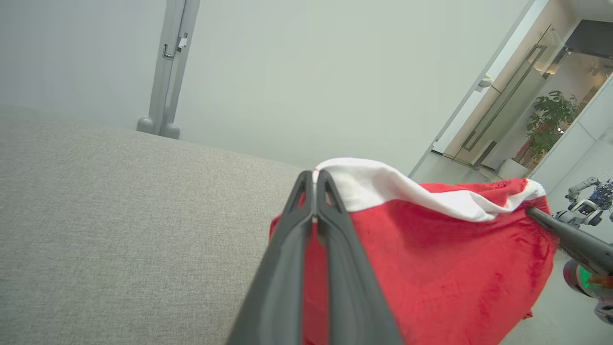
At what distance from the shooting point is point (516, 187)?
0.23 metres

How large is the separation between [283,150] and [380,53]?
1.428 ft

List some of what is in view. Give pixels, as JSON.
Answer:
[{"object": "garment", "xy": [430, 258]}]

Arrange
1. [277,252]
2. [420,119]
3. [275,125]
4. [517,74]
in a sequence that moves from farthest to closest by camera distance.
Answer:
[517,74]
[420,119]
[275,125]
[277,252]

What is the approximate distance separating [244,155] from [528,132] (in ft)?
15.71

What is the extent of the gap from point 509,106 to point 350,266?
4504 millimetres

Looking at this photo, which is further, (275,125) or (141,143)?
(275,125)

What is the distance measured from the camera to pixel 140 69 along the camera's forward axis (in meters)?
0.56

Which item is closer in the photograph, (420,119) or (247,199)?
(247,199)

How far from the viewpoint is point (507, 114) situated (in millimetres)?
3389

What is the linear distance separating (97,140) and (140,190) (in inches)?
4.95

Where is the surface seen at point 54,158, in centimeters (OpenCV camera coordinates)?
(-28.6, -0.6, 24.9)

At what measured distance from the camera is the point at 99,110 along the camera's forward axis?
1.898 ft

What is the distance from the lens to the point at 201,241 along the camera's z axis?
0.775 ft

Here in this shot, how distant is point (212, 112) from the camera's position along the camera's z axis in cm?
67.7

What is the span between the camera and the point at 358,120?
81.8cm

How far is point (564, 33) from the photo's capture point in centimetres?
294.5

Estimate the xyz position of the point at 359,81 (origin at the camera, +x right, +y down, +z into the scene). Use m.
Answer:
(0.168, -0.265, 0.748)
